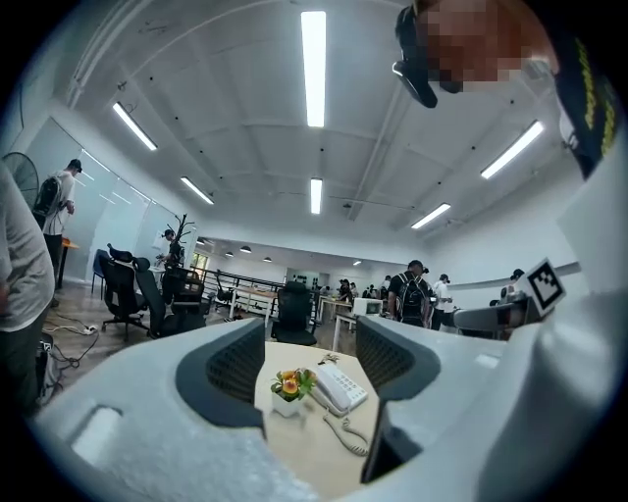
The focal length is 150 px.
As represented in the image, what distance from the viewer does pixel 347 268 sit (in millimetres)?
5205

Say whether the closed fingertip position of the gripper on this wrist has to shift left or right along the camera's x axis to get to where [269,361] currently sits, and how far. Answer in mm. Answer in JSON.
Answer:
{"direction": "left", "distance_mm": 213}

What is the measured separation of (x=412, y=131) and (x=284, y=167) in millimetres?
2754

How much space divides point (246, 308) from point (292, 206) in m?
3.539

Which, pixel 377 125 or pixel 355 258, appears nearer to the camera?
pixel 377 125

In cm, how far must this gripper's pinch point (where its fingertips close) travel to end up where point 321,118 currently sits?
190.9

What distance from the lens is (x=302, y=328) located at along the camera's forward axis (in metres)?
2.000

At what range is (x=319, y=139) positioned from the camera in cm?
242.3

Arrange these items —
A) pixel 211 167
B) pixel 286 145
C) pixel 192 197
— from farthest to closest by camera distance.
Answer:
pixel 192 197, pixel 211 167, pixel 286 145

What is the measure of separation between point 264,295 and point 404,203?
429.7cm

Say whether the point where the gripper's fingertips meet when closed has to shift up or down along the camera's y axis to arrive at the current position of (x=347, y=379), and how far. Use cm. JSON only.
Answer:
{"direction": "down", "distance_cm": 40.9}

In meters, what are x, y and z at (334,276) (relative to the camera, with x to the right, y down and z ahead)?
(0.718, 1.026, 5.120)

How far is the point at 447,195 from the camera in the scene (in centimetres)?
279.5

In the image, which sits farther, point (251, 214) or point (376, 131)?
point (251, 214)

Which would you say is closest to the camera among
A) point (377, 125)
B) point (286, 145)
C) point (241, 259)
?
point (377, 125)

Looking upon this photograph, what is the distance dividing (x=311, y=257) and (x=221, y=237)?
322.3 cm

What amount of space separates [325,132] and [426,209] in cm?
337.2

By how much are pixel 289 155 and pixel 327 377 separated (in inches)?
139.79

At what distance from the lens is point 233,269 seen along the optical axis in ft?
16.694

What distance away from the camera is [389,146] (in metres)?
2.123

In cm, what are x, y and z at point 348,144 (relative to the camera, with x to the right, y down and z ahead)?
(66.0, -194.9, 241.5)

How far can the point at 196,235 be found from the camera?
4.437m

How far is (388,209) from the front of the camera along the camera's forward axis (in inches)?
157.07

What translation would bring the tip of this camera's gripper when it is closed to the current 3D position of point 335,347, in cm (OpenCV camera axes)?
(32.3, 149.5, 191.7)

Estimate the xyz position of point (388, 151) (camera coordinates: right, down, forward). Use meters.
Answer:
(1.315, -1.712, 2.186)

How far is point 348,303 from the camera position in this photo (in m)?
4.087

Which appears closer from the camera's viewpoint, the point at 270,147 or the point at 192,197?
the point at 270,147
